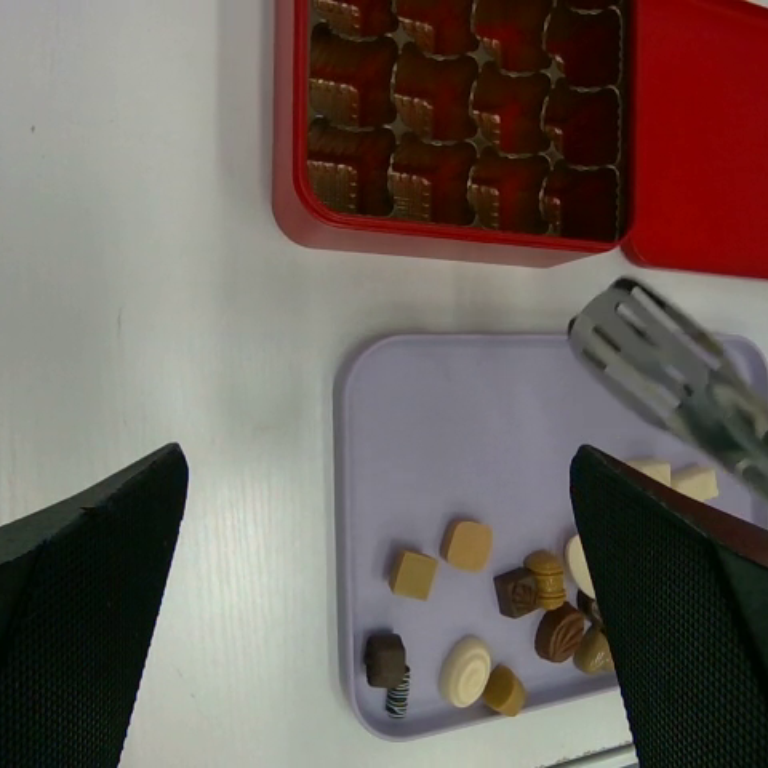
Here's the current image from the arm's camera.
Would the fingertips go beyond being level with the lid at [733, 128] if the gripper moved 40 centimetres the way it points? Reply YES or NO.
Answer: YES
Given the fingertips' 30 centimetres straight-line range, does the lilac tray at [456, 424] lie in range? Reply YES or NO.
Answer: YES
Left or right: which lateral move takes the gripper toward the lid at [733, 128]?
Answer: right
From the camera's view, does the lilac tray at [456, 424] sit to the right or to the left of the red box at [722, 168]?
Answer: left
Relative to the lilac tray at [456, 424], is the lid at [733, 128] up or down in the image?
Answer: up
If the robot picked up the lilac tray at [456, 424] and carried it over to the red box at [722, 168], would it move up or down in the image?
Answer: up
